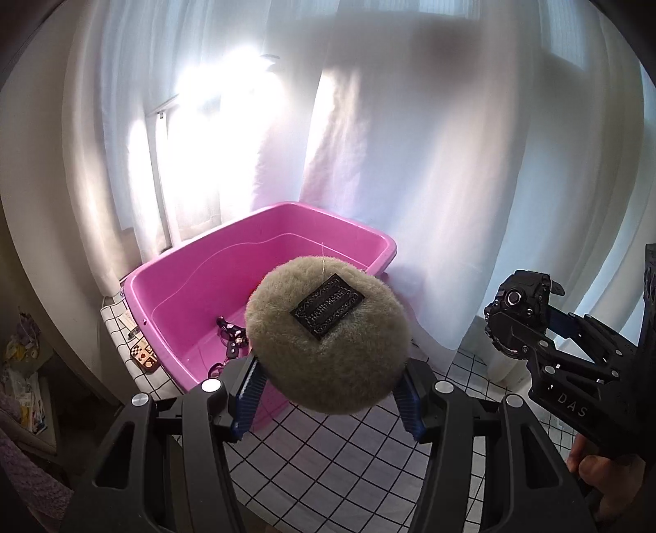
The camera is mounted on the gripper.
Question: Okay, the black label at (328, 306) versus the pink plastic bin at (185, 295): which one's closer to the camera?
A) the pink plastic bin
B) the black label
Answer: B)

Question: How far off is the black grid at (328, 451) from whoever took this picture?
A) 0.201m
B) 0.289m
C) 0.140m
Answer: B)

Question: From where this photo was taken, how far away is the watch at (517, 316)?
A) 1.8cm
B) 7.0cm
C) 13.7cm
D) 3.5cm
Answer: C)

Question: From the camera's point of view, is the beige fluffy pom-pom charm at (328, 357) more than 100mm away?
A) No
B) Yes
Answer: A)

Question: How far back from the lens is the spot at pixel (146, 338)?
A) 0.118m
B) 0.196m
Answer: B)

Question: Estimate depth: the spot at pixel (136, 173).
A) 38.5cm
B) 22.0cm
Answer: A)

